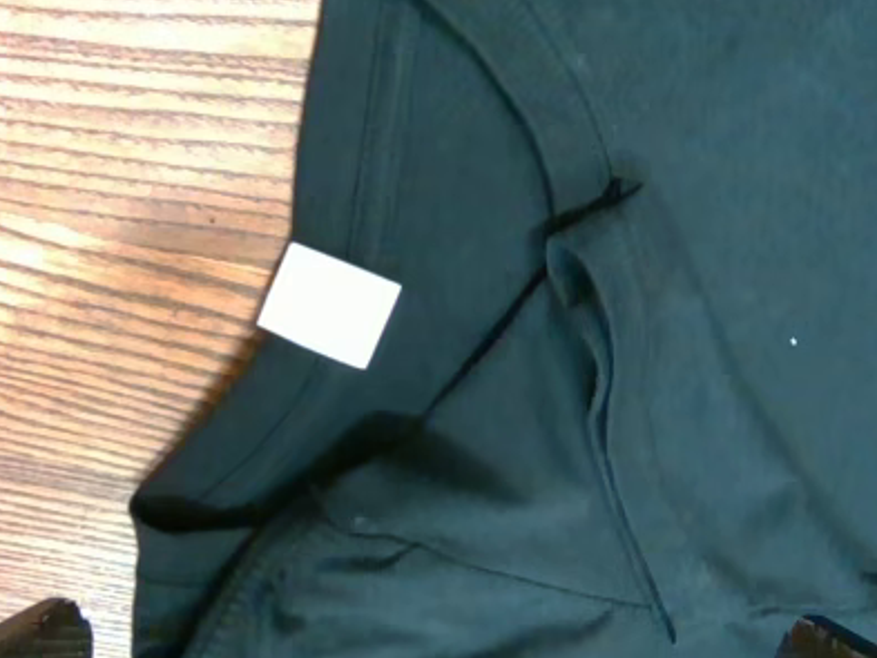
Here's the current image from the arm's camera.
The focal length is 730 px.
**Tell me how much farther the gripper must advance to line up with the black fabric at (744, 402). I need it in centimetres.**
approx. 14.1 cm

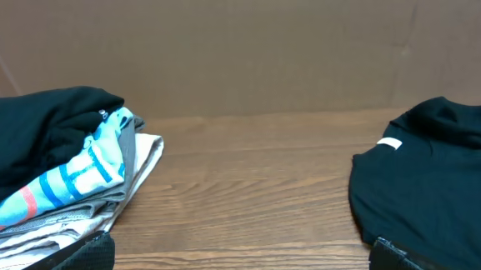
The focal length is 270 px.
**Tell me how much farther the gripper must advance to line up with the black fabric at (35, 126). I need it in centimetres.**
approx. 22.6 cm

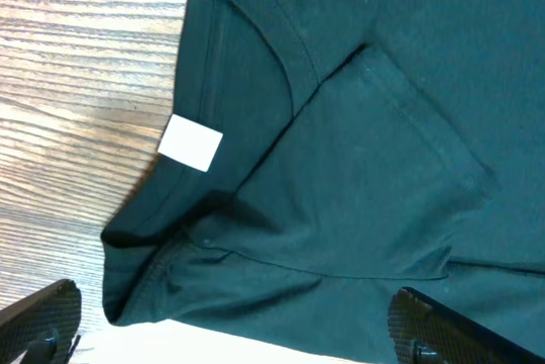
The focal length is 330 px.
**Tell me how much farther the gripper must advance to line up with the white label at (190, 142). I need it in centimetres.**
approx. 13.1 cm

